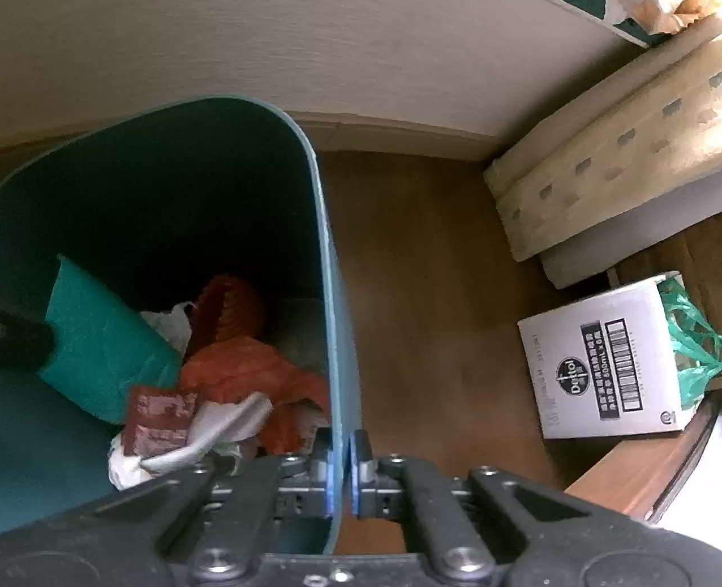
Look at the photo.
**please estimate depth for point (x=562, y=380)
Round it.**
53 cm

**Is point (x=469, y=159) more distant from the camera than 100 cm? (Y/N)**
N

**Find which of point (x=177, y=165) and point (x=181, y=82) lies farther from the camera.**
point (x=181, y=82)

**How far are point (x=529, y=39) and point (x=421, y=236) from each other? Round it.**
30 cm

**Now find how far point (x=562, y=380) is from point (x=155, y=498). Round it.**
58 cm

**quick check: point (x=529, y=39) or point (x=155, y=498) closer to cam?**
point (x=155, y=498)

